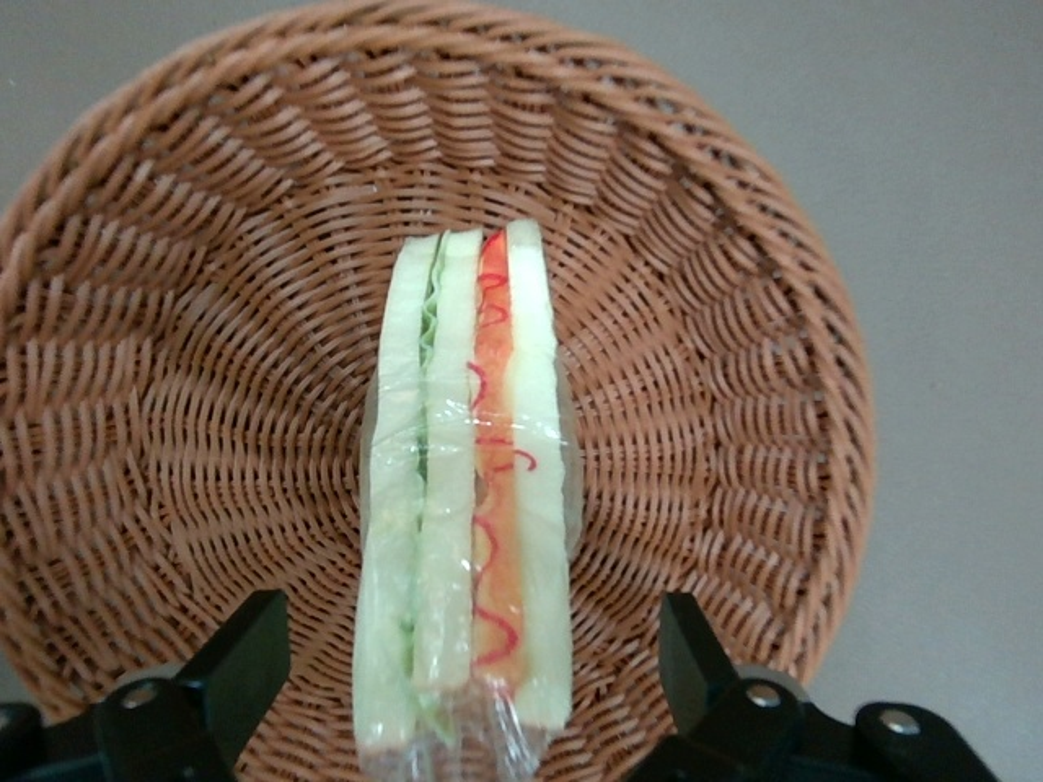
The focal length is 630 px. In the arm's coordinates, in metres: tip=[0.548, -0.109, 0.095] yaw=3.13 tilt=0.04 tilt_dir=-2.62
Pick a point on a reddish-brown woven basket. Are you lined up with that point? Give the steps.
Reddish-brown woven basket: pixel (198, 325)
Where the gripper would land: (479, 601)
Error right in the image ≈ -0.107 m
Error up in the image ≈ 0.070 m
Image right, in the arm's axes = (cos(yaw), sin(yaw)) = (cos(3.13), sin(3.13)) = (-1.000, 0.012)
Image up, in the arm's axes = (-sin(yaw), cos(yaw)) = (-0.012, -1.000)
Move = error right × image right + error up × image up = -0.107 × (-1.000, 0.012) + 0.070 × (-0.012, -1.000) = (0.106, -0.071) m
Target = tip + move = (0.548, -0.109) + (0.106, -0.071) = (0.654, -0.180) m
Distance to move = √(0.106² + (-0.071)²) = 0.128 m
Lined up (within 0.02 m)? 0.128 ≥ 0.02, so no
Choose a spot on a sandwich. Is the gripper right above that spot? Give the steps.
Sandwich: pixel (471, 489)
Where the gripper would land: (479, 601)
Error right in the image ≈ -0.001 m
Error up in the image ≈ 0.032 m
Image right, in the arm's axes = (cos(yaw), sin(yaw)) = (cos(3.13), sin(3.13)) = (-1.000, 0.012)
Image up, in the arm's axes = (-sin(yaw), cos(yaw)) = (-0.012, -1.000)
Move = error right × image right + error up × image up = -0.001 × (-1.000, 0.012) + 0.032 × (-0.012, -1.000) = (0.001, -0.032) m
Target = tip + move = (0.548, -0.109) + (0.001, -0.032) = (0.549, -0.141) m
Distance to move = √(0.001² + (-0.032)²) = 0.032 m
Lined up (within 0.02 m)? 0.032 ≥ 0.02, so no
